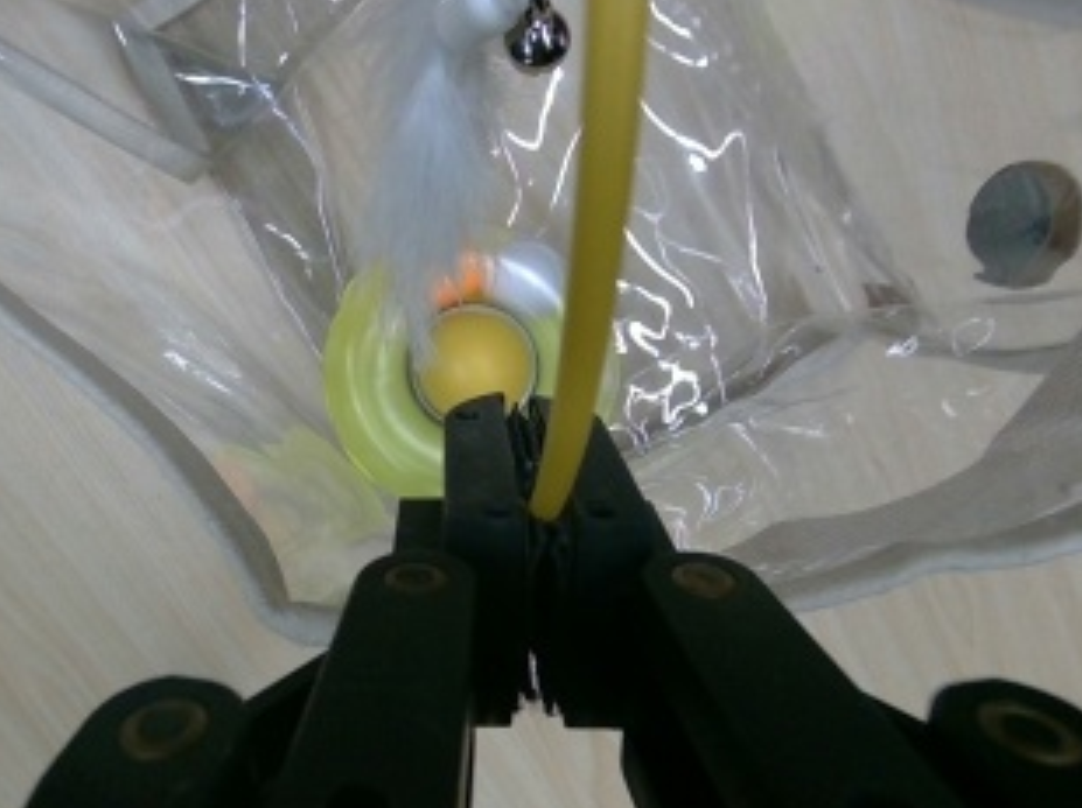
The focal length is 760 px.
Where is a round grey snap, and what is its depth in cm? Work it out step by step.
Position in the image: (1024, 218)
Endpoints: (1025, 162), (1025, 288)
Apparent size = 288 - 162 = 126 px
Real size: about 5.1 cm
Distance = focal length * real size / apparent size = 760 * 5.1 / 126 = 30.8 cm
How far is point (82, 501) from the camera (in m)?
0.329
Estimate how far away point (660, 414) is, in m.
0.314
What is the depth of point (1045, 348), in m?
0.321
